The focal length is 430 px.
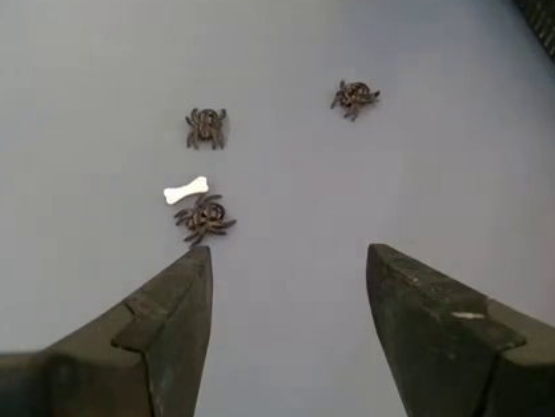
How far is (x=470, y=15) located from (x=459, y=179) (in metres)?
0.13

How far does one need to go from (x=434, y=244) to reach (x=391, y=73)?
116 mm

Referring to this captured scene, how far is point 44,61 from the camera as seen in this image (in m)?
0.28

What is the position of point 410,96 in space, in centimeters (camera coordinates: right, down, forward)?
(8.3, -7.0, 27.6)

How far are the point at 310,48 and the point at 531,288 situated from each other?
0.19 metres

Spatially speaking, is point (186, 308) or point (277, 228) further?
point (277, 228)

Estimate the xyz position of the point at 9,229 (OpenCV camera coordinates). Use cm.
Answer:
(-15.2, 1.2, 23.5)

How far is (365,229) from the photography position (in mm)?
240

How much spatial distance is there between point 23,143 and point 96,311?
121mm

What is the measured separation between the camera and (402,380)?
3.59 inches

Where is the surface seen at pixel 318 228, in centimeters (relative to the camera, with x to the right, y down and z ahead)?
(2.2, 1.1, 24.0)

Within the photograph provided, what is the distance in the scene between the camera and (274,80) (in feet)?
0.92

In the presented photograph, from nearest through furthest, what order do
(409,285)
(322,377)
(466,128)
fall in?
(409,285)
(322,377)
(466,128)

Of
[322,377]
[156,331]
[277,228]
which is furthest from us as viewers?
[277,228]

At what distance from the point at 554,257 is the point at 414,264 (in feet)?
0.60

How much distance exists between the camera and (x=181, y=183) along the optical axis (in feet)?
0.82

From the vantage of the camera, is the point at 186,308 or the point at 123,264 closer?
the point at 186,308

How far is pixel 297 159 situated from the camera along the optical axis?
0.844 feet

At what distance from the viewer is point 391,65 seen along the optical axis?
28.6cm

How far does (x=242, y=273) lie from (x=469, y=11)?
242 millimetres

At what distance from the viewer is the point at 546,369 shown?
2.18 inches

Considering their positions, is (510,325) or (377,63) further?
(377,63)

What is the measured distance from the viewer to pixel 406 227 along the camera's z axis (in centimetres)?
24.1
